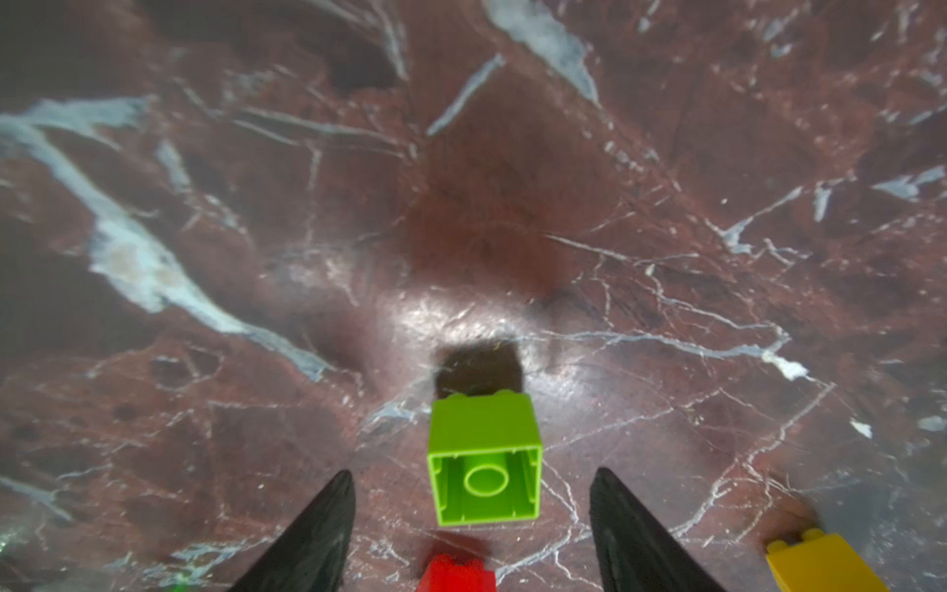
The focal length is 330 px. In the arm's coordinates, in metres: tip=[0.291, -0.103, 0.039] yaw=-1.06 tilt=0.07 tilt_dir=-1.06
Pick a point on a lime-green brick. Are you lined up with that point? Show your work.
Lime-green brick: at (485, 445)
Where the gripper would land: (473, 474)
Gap right in the image ≈ 0.003 m
Gap up in the image ≈ 0.012 m
Image right, in the arm's axes = (cos(yaw), sin(yaw)) = (cos(-1.06), sin(-1.06)) = (0.489, -0.872)
Image up, in the arm's axes = (-sin(yaw), cos(yaw)) = (0.872, 0.489)
Move = gap right × image right + gap up × image up = 0.003 × (0.489, -0.872) + 0.012 × (0.872, 0.489) = (0.012, 0.003) m
Target = tip + move = (0.291, -0.103) + (0.012, 0.003) = (0.303, -0.100) m
Distance to move = √(0.012² + 0.003²) = 0.012 m
Lined up (within 0.02 m)? 0.012 < 0.02, so yes
